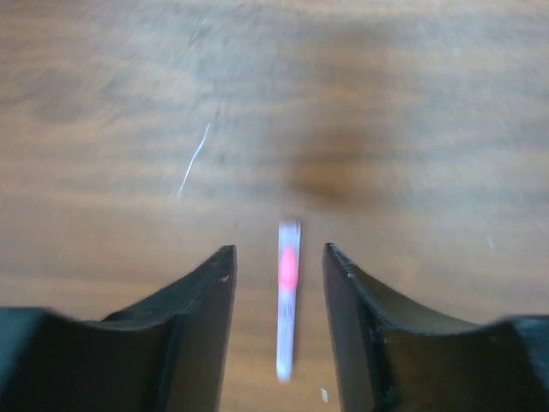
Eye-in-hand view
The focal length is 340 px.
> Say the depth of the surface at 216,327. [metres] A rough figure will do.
Approx. 0.11 metres
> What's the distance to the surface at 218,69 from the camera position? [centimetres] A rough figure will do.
Approx. 17 centimetres
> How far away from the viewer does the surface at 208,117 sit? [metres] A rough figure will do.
Approx. 0.18 metres
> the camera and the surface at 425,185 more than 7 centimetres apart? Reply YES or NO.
YES
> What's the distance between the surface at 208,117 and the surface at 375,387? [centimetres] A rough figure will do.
Approx. 16 centimetres
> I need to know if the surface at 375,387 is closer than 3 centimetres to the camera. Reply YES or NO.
NO
